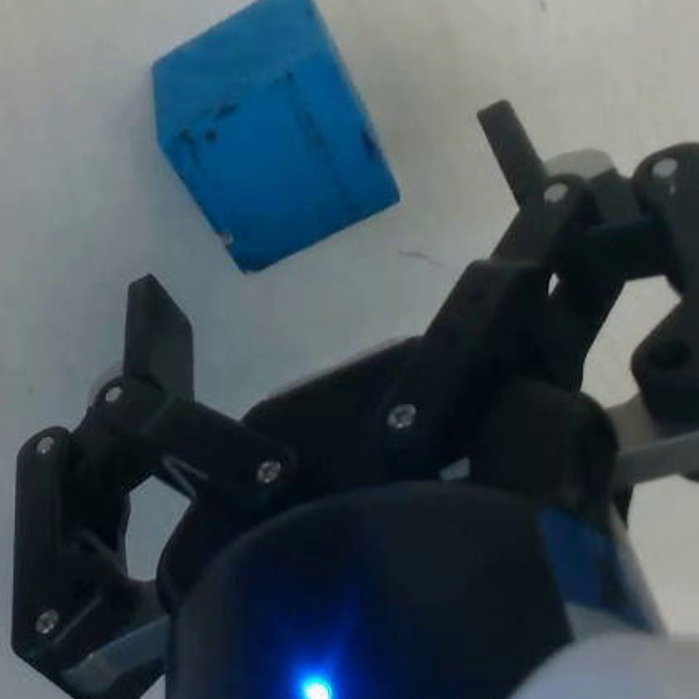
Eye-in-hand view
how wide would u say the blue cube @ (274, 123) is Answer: ~1.9 inches
